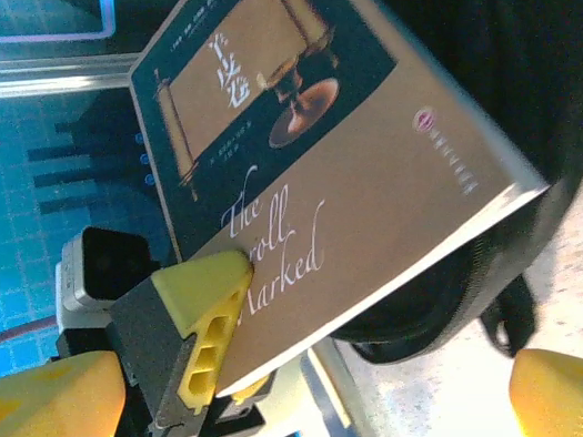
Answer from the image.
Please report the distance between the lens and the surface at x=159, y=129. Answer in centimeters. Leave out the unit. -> 24.3
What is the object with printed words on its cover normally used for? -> It is a book, which is used for reading.
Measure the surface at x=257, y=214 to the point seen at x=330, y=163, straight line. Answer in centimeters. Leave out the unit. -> 4.1
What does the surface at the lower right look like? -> A pale, speckled surface
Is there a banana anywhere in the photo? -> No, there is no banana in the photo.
